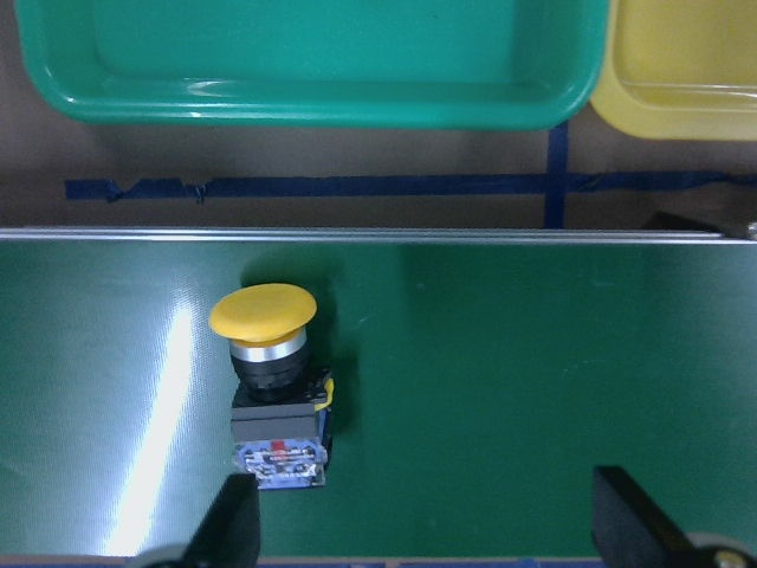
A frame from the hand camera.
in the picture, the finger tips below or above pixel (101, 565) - above
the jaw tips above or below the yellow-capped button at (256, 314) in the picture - below
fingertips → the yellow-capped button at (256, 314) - 3.3 inches
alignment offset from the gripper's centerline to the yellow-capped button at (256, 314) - left: 2.3 inches / up: 1.6 inches
